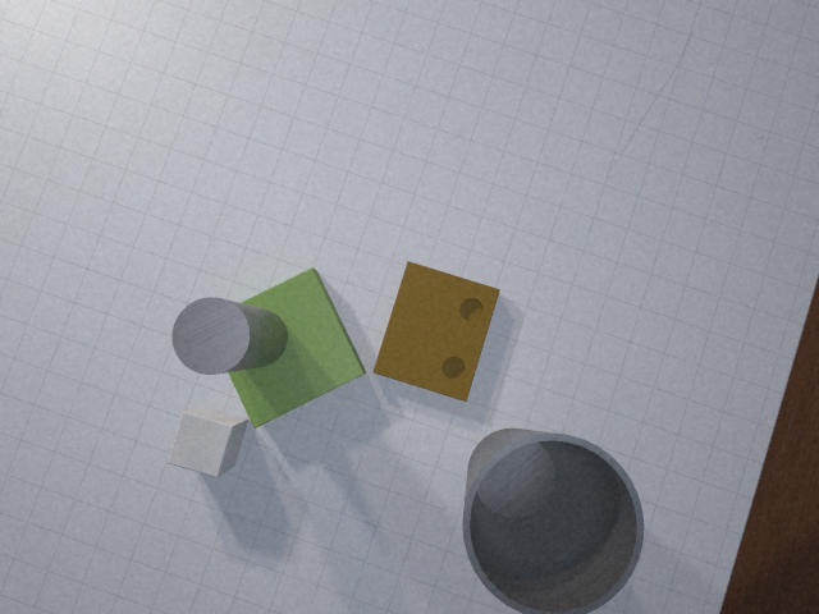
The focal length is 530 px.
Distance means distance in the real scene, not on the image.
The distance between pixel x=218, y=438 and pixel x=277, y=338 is 6 centimetres.
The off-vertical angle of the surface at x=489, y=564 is 8°.
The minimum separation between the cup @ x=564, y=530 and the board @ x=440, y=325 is 2 centimetres.
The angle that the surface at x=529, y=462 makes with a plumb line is 90°.
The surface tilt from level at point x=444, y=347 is 0°.
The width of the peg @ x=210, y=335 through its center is 3 centimetres.
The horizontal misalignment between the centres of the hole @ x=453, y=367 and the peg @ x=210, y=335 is 11 centimetres.
